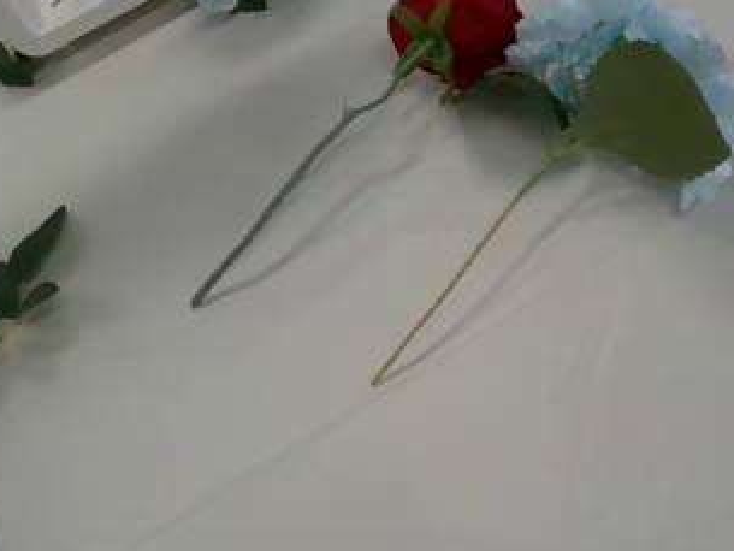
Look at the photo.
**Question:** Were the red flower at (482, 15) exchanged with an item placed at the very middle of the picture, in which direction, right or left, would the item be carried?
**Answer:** right

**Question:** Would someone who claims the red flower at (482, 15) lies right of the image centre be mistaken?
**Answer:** no

